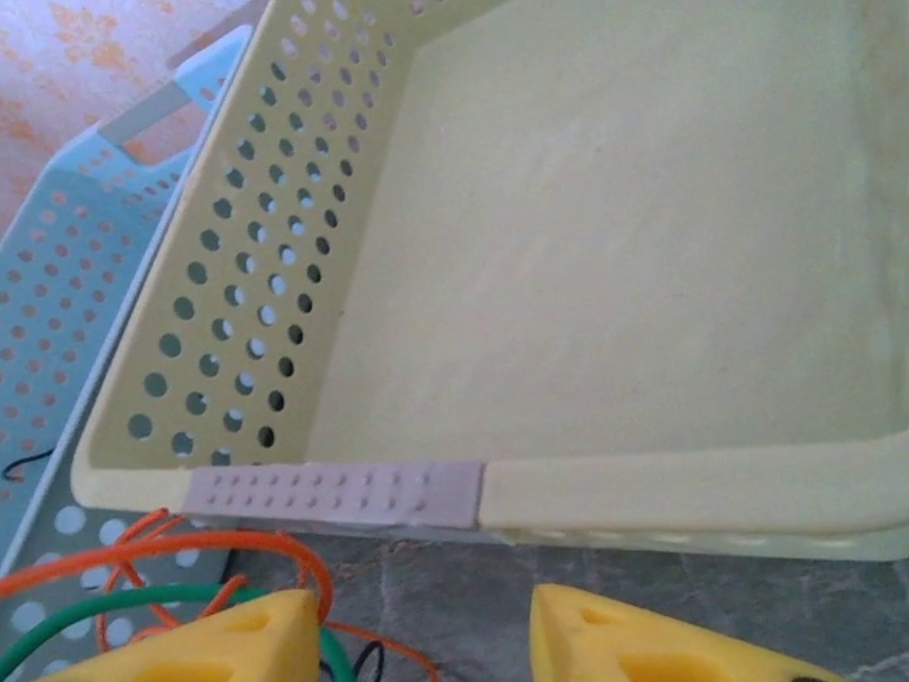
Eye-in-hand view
[request] How far do I shift left or right to line up with the light-blue basket at <2, 396>? No need to be exact.
[reply] 24 cm to the left
[request] How far must the end effector travel sideways and vertically to aim directly at the yellow basket at <567, 260>? No need to be exact.
[reply] 5 cm to the right / 2 cm up
[request] How far does the TCP still need to travel forward to reach the level of the yellow basket at <567, 260>? No need to be exact.
[reply] 14 cm
[request] What's the depth of the light-blue basket at <2, 396> in this frame? No need to be exact.
[reply] 36 cm
